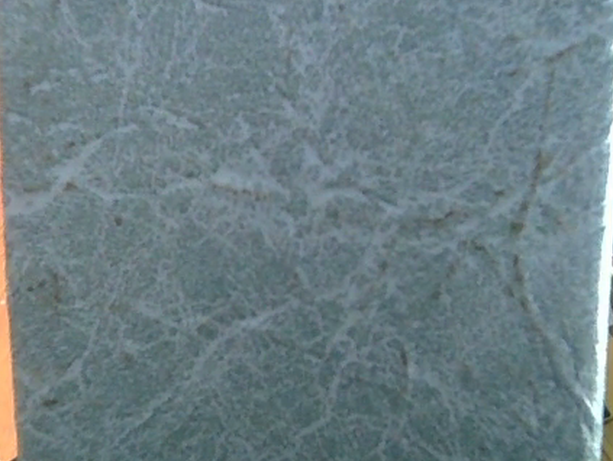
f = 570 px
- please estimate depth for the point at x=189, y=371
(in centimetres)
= 6.0
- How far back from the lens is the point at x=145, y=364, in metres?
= 0.060
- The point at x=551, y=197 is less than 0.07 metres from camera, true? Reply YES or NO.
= YES.
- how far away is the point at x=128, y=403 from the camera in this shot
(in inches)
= 2.4
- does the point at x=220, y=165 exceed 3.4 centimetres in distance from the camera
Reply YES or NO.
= YES.
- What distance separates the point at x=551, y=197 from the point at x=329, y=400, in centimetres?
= 3.0
